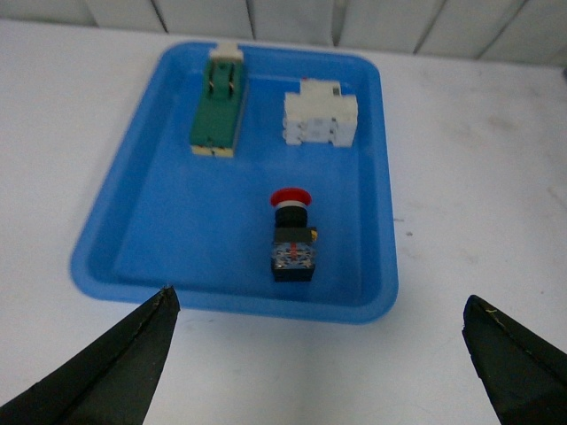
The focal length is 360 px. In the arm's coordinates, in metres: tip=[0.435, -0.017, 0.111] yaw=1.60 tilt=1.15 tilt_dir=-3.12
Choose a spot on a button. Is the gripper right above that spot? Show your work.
Button: at (292, 235)
Where the gripper would land: (280, 400)
Offset right in the picture ≈ 0.006 m
Offset up in the picture ≈ 0.120 m
Picture right, in the arm's axes = (cos(yaw), sin(yaw)) = (cos(1.60), sin(1.60)) = (-0.029, 1.000)
Picture up, in the arm's axes = (-sin(yaw), cos(yaw)) = (-1.000, -0.029)
Move = offset right × picture right + offset up × picture up = 0.006 × (-0.029, 1.000) + 0.120 × (-1.000, -0.029) = (-0.120, 0.003) m
Goal = tip + move = (0.435, -0.017) + (-0.120, 0.003) = (0.315, -0.014) m
Length of the move = √((-0.120)² + 0.003²) = 0.120 m
Lined up (within 0.02 m)? 0.120 ≥ 0.02, so no
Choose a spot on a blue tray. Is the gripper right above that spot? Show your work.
Blue tray: at (168, 221)
Where the gripper would land: (280, 400)
Offset right in the picture ≈ -0.112 m
Offset up in the picture ≈ 0.152 m
Picture right, in the arm's axes = (cos(yaw), sin(yaw)) = (cos(1.60), sin(1.60)) = (-0.029, 1.000)
Picture up, in the arm's axes = (-sin(yaw), cos(yaw)) = (-1.000, -0.029)
Move = offset right × picture right + offset up × picture up = -0.112 × (-0.029, 1.000) + 0.152 × (-1.000, -0.029) = (-0.149, -0.116) m
Goal = tip + move = (0.435, -0.017) + (-0.149, -0.116) = (0.286, -0.133) m
Length of the move = √((-0.149)² + (-0.116)²) = 0.189 m
Lined up (within 0.02 m)? 0.189 ≥ 0.02, so no
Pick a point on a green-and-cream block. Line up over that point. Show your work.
Green-and-cream block: at (216, 102)
Where the gripper would land: (280, 400)
Offset right in the picture ≈ -0.078 m
Offset up in the picture ≈ 0.286 m
Picture right, in the arm's axes = (cos(yaw), sin(yaw)) = (cos(1.60), sin(1.60)) = (-0.029, 1.000)
Picture up, in the arm's axes = (-sin(yaw), cos(yaw)) = (-1.000, -0.029)
Move = offset right × picture right + offset up × picture up = -0.078 × (-0.029, 1.000) + 0.286 × (-1.000, -0.029) = (-0.284, -0.086) m
Goal = tip + move = (0.435, -0.017) + (-0.284, -0.086) = (0.151, -0.103) m
Length of the move = √((-0.284)² + (-0.086)²) = 0.297 m
Already lined up (within 0.02 m)? 0.297 ≥ 0.02, so no
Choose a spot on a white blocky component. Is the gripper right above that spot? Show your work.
White blocky component: at (320, 113)
Where the gripper would land: (280, 400)
Offset right in the picture ≈ 0.035 m
Offset up in the picture ≈ 0.267 m
Picture right, in the arm's axes = (cos(yaw), sin(yaw)) = (cos(1.60), sin(1.60)) = (-0.029, 1.000)
Picture up, in the arm's axes = (-sin(yaw), cos(yaw)) = (-1.000, -0.029)
Move = offset right × picture right + offset up × picture up = 0.035 × (-0.029, 1.000) + 0.267 × (-1.000, -0.029) = (-0.268, 0.027) m
Goal = tip + move = (0.435, -0.017) + (-0.268, 0.027) = (0.167, 0.010) m
Length of the move = √((-0.268)² + 0.027²) = 0.269 m
Lined up (within 0.02 m)? 0.269 ≥ 0.02, so no
